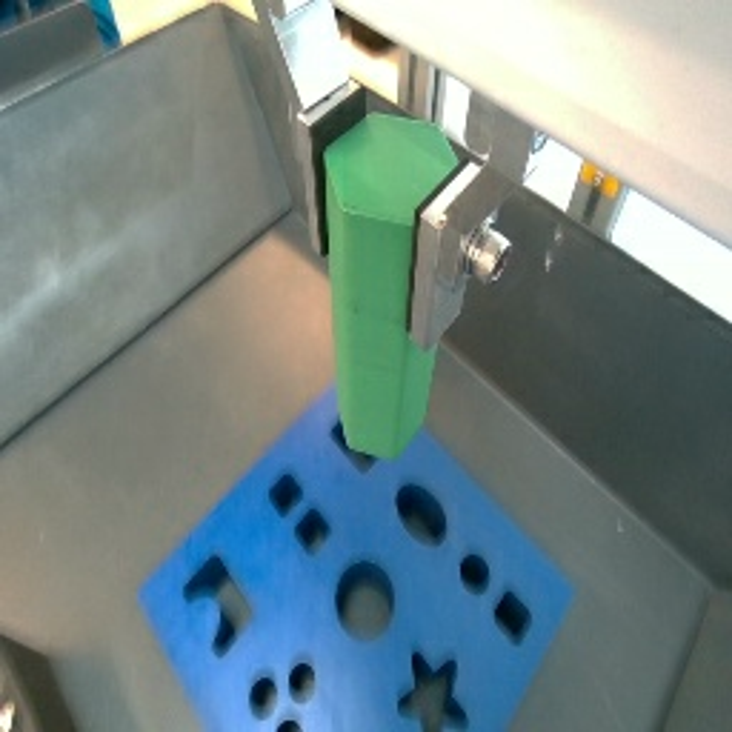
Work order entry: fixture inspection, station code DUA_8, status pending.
### quick q: pixel (687,27) under 9 cm from the cam?
yes

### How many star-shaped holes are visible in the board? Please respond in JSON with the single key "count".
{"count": 1}

### Find the distance between pixel (621,124) and the camera.
Its depth is about 6.3 cm.

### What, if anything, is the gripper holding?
A green hexagonal prism

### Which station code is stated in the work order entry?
DUA_8

### The peg near (381,315) is how far from the camera?
About 13.7 cm from the camera.

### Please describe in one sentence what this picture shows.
A gripper holds a green hexagonal prism above a blue board with variously shaped cut-outs, which lies in a grey, metallic-looking bin.

### Give the depth of pixel (513,101) relative to the camera.
Around 7.4 cm.

